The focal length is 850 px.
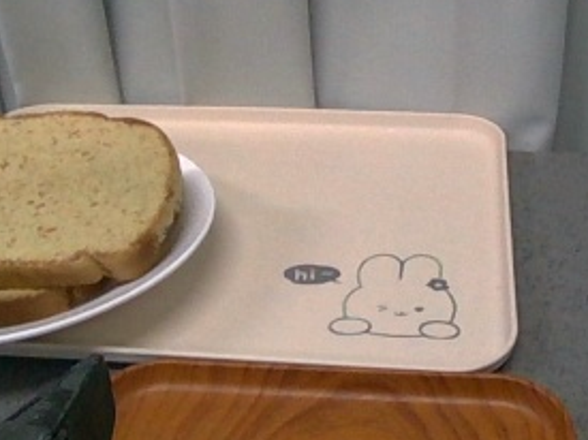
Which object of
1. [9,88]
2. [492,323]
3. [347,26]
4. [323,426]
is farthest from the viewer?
[9,88]

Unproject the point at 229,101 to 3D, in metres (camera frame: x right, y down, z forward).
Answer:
(-0.047, -0.089, 0.642)

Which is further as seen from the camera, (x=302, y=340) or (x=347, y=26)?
(x=347, y=26)

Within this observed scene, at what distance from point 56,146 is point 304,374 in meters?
0.195

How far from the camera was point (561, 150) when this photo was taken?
2.078ft

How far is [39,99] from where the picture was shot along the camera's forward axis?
0.668 meters

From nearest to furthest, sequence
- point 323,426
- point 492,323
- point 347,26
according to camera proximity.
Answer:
point 323,426 → point 492,323 → point 347,26

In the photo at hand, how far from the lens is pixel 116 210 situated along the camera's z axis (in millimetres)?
454

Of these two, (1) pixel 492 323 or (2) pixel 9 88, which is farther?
(2) pixel 9 88

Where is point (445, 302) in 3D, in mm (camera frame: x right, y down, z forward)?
(85, 45, 468)

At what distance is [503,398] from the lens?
15.74 inches

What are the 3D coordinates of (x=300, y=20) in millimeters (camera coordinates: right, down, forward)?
(5, -141, 597)

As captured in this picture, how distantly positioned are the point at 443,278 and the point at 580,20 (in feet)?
0.748

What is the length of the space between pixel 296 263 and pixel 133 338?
10.4 cm

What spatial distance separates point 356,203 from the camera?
55.1cm

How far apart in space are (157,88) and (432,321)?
1.013 feet

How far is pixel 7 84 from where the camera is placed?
67.4cm

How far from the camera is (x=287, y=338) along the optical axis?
45.4 cm

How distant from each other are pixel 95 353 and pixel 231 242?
0.114 metres

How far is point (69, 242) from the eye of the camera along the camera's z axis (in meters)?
0.438

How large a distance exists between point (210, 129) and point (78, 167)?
0.176 metres

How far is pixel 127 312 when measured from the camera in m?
0.481
